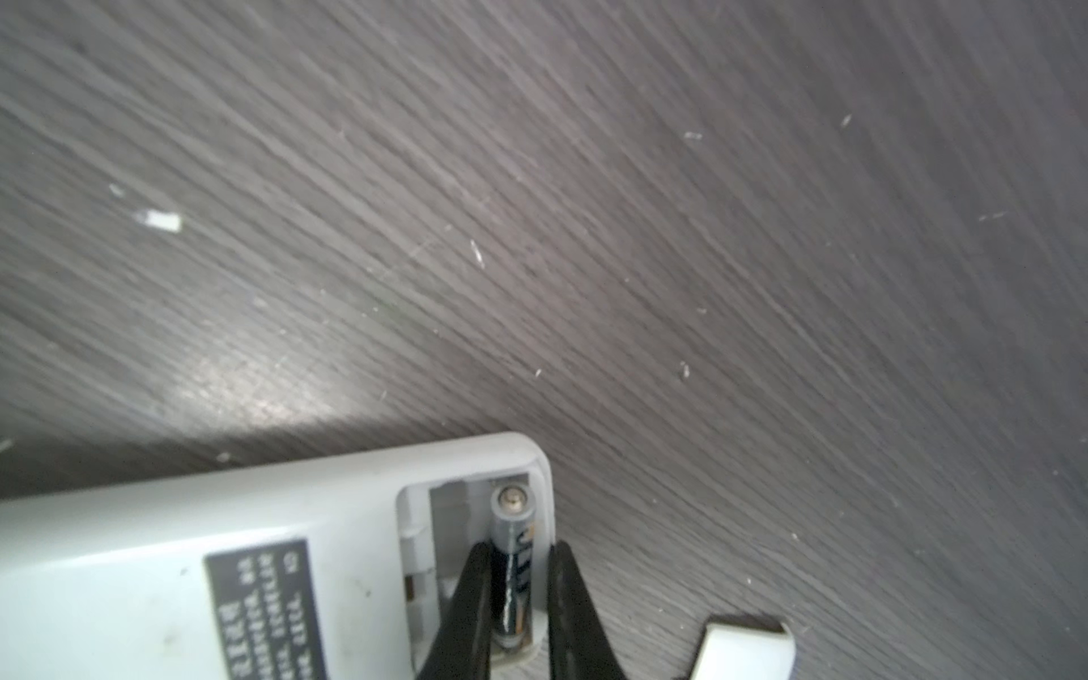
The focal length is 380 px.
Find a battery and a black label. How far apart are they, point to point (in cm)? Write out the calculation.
Battery: pixel (511, 499), depth ≈ 8.4 cm
Black label: pixel (262, 589), depth ≈ 7.3 cm
Offset in the image plane ≈ 4.9 cm
Depth offset = 8.4 - 7.3 = 1.1 cm
Distance = √(offset in the image plane² + depth offset²) = √(4.9² + 1.1²) = 5.0 cm
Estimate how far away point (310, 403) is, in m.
0.09
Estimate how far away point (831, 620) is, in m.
0.13
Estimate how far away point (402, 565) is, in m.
0.08
